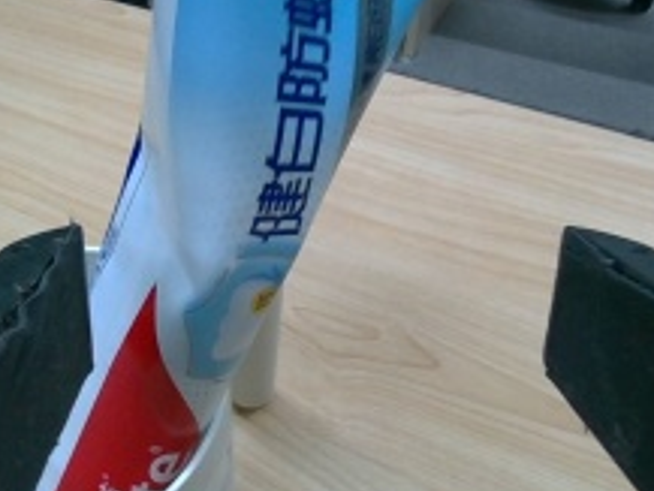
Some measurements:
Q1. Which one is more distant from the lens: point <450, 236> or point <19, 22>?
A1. Comparing point <450, 236> with point <19, 22>, the object at greater depth is point <19, 22>.

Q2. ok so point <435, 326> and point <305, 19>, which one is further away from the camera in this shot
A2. When point <435, 326> and point <305, 19> are compared by camera distance, the farther is point <435, 326>.

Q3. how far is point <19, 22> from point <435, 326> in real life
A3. Going straight from point <435, 326> to point <19, 22> covers 0.355 m.

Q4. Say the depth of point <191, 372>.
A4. Seen from the camera, point <191, 372> lies at a depth of 0.113 m.

